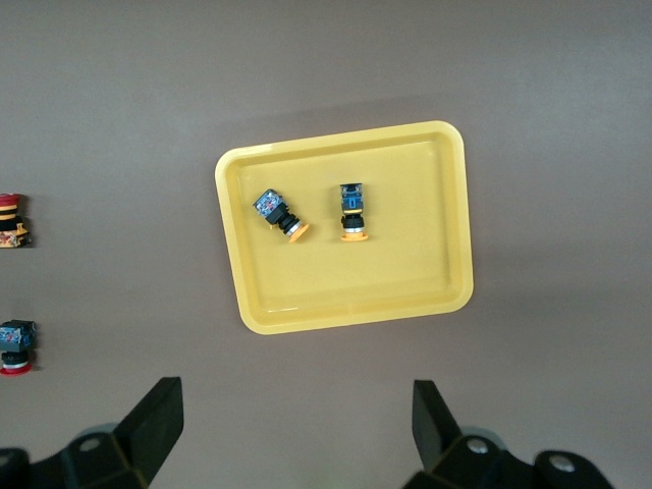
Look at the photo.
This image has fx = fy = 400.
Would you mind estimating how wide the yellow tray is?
Roughly 33.2 centimetres
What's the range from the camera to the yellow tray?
Roughly 58.0 centimetres
